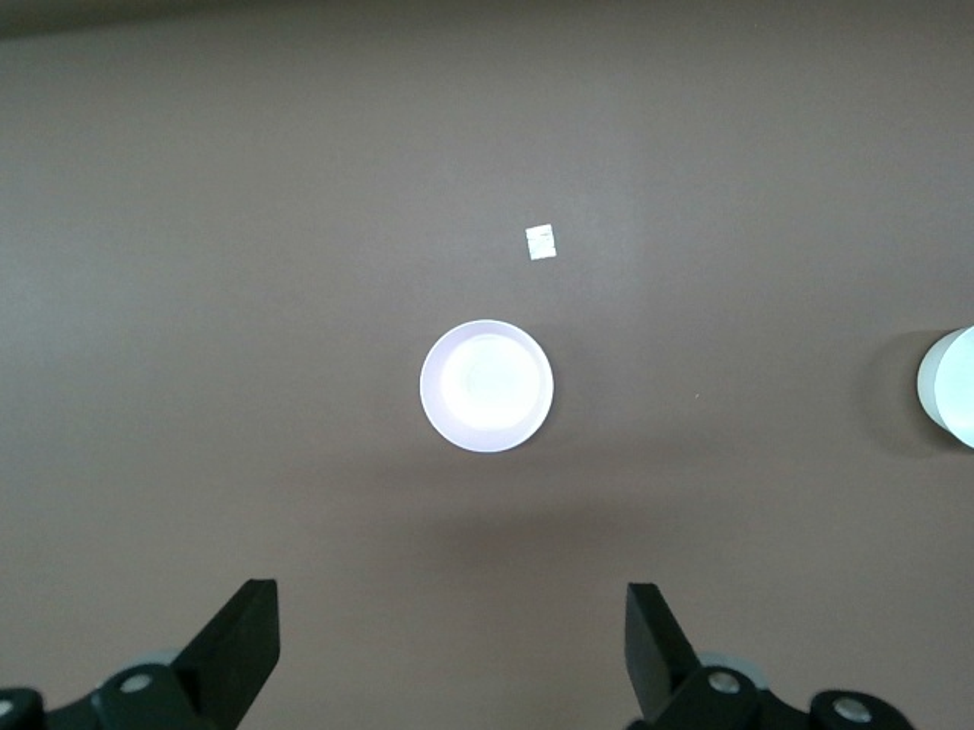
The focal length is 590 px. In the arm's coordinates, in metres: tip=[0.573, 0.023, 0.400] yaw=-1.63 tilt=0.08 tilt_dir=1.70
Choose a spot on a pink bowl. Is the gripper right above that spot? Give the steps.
Pink bowl: at (484, 385)
Going straight down, the gripper lands at: (515, 392)
Gap right in the picture ≈ -0.030 m
Gap up in the picture ≈ 0.007 m
Picture right, in the arm's axes = (cos(yaw), sin(yaw)) = (cos(-1.63), sin(-1.63)) = (-0.059, -0.998)
Picture up, in the arm's axes = (-sin(yaw), cos(yaw)) = (0.998, -0.059)
Move = gap right × picture right + gap up × picture up = -0.030 × (-0.059, -0.998) + 0.007 × (0.998, -0.059) = (0.009, 0.030) m
Target = tip + move = (0.573, 0.023) + (0.009, 0.030) = (0.582, 0.053) m
Length of the move = √(0.009² + 0.030²) = 0.031 m
Lined up (within 0.02 m)? 0.031 ≥ 0.02, so no
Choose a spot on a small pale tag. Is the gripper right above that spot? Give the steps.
Small pale tag: at (541, 242)
Going straight down, the gripper lands at: (515, 392)
Gap right in the picture ≈ 0.025 m
Gap up in the picture ≈ 0.143 m
Picture right, in the arm's axes = (cos(yaw), sin(yaw)) = (cos(-1.63), sin(-1.63)) = (-0.059, -0.998)
Picture up, in the arm's axes = (-sin(yaw), cos(yaw)) = (0.998, -0.059)
Move = gap right × picture right + gap up × picture up = 0.025 × (-0.059, -0.998) + 0.143 × (0.998, -0.059) = (0.141, -0.033) m
Target = tip + move = (0.573, 0.023) + (0.141, -0.033) = (0.714, -0.010) m
Length of the move = √(0.141² + (-0.033)²) = 0.145 m
Lined up (within 0.02 m)? 0.145 ≥ 0.02, so no
